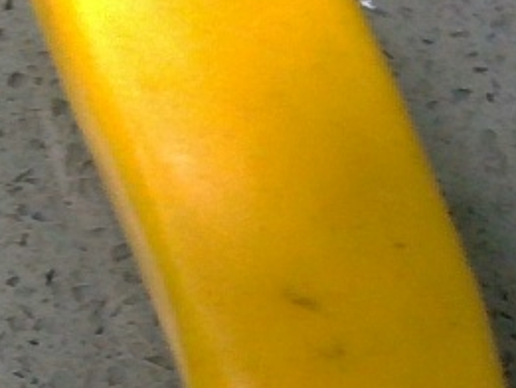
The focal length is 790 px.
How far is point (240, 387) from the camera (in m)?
0.078
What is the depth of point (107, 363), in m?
0.111
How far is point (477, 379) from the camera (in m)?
0.081
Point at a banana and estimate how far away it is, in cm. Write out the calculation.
Position in the image: (230, 101)
Edges: (156, 310), (455, 235)
Size in the image = sqrt((455 - 156)^2 + (310 - 235)^2) = 308 px
Real size ≈ 3.3 cm
Distance = focal length * real size / size in the image = 790 * 3.3 / 308 = 8.5 cm
